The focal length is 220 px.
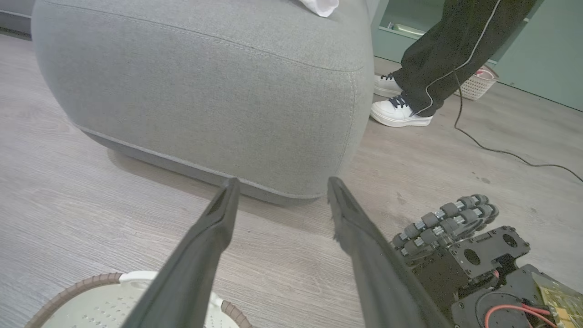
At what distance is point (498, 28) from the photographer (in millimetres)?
579

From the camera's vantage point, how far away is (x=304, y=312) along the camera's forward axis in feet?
1.232

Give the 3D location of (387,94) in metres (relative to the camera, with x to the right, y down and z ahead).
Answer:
(0.448, -0.288, 1.020)

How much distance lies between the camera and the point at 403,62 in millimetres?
905

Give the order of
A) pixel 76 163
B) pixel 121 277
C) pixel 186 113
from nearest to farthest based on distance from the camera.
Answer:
pixel 121 277, pixel 186 113, pixel 76 163

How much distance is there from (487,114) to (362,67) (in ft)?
4.059

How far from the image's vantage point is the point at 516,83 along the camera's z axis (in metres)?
1.428

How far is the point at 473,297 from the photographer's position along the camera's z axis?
0.298m

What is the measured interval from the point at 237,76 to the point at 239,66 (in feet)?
0.043

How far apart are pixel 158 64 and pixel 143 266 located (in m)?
0.337

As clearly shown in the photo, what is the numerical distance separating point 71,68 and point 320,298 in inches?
22.00

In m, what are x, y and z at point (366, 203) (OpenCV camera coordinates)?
(0.198, 0.121, 0.576)

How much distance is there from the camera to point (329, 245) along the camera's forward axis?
47.1 cm

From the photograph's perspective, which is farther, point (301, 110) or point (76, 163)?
point (76, 163)

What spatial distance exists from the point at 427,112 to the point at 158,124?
901 mm

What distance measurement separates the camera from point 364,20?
42.0 centimetres

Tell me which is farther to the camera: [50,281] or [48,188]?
[48,188]

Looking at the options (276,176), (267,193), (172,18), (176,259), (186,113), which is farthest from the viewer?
(267,193)

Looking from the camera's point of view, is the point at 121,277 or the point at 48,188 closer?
the point at 121,277

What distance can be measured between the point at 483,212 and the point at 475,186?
472 millimetres

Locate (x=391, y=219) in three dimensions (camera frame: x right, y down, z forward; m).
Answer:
(0.253, 0.158, 0.553)

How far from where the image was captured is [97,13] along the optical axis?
28.8cm

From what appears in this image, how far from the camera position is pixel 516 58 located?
4.398ft
